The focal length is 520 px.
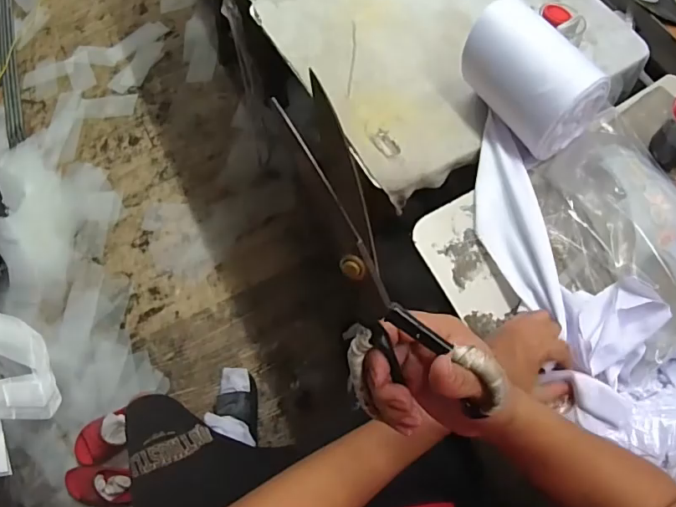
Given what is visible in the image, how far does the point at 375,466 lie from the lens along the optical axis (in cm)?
41.5

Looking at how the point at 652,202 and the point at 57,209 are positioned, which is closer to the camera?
the point at 652,202

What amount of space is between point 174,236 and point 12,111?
96.2cm

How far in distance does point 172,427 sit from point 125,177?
1.09 m

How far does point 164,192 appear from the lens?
1.54 meters

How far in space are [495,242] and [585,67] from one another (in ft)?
0.74

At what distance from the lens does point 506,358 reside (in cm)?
46.1

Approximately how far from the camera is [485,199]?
58.6 cm

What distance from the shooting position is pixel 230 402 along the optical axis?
3.923 feet

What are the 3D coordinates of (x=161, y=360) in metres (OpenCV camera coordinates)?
(-0.457, 0.294, 1.304)

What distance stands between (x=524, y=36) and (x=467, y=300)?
0.949 ft

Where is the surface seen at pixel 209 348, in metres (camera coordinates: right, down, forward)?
(-0.331, 0.255, 1.328)

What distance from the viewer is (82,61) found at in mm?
1797

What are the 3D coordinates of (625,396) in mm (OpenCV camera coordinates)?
(297, 150, 454)

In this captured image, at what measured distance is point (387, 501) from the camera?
581 mm

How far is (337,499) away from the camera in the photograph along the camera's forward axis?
389 mm

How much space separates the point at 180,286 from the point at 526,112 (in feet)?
3.67

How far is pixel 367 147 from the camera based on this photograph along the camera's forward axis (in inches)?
24.58

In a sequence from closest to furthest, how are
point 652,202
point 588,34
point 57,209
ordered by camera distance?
point 652,202, point 588,34, point 57,209

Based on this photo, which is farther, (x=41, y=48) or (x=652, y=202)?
(x=41, y=48)

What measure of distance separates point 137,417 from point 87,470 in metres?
0.62

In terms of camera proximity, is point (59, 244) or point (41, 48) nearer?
point (59, 244)

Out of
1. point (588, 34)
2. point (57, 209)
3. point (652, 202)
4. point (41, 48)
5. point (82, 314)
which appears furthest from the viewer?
point (41, 48)
